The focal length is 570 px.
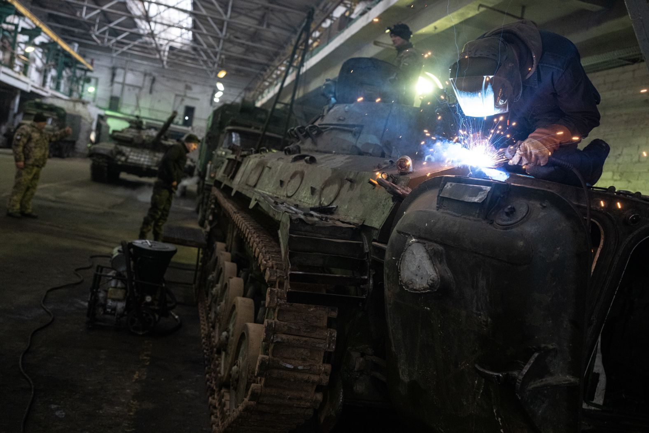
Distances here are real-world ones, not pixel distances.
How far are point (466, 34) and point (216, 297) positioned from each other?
6.31 m

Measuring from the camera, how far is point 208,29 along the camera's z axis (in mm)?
28781

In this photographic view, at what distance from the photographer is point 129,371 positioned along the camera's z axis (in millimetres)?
4637

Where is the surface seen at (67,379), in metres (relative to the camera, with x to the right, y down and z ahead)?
(-1.92, 1.21, 4.24)

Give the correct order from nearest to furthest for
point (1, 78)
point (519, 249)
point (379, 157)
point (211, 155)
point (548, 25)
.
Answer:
point (519, 249) < point (379, 157) < point (548, 25) < point (211, 155) < point (1, 78)

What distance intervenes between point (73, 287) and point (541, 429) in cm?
586

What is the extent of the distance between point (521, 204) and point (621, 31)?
232 inches

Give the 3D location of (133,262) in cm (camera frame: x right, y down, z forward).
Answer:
(-197, 48, 587)

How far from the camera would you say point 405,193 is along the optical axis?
2.93 meters

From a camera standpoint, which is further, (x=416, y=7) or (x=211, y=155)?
(x=211, y=155)

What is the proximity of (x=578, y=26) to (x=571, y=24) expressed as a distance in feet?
0.43

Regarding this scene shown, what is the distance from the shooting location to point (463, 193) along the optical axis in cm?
241

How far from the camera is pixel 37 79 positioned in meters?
32.5

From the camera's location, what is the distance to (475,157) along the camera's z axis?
12.1 ft

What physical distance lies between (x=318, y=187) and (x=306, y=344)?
1.39 metres

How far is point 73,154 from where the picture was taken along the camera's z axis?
3231 cm

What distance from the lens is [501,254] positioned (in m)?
2.17

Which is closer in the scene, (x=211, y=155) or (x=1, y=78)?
(x=211, y=155)

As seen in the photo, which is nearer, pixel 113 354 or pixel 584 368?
pixel 584 368

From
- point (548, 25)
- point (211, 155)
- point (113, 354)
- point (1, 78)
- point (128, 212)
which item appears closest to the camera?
point (113, 354)

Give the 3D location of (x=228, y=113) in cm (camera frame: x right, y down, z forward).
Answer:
(-295, -316, 1750)

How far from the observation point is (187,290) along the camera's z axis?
7.83 meters

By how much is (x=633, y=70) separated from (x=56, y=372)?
724 centimetres
